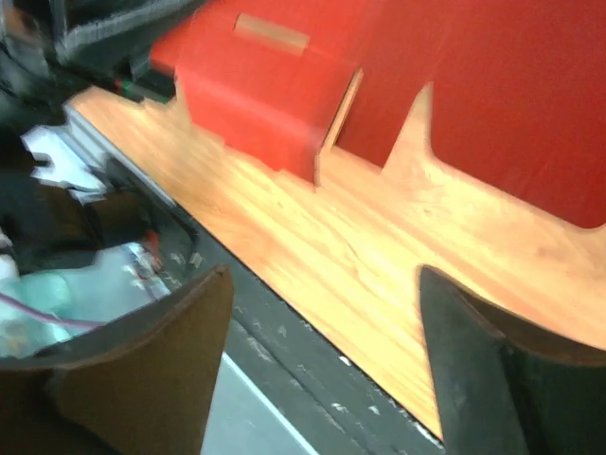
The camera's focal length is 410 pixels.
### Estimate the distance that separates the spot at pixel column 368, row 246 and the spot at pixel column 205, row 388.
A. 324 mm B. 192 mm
B.

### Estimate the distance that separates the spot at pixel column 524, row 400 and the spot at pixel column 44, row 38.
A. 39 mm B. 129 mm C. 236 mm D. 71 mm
C.

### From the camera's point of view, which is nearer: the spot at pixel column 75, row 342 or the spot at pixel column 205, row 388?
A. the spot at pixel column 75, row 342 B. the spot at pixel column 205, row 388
A.

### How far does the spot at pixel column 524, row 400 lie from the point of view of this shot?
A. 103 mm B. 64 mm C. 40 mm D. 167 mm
B.

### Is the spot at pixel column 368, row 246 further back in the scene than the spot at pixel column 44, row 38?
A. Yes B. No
A.

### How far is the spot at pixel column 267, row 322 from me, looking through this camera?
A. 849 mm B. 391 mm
B.

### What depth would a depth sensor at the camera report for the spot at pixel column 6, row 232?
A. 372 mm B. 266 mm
A.

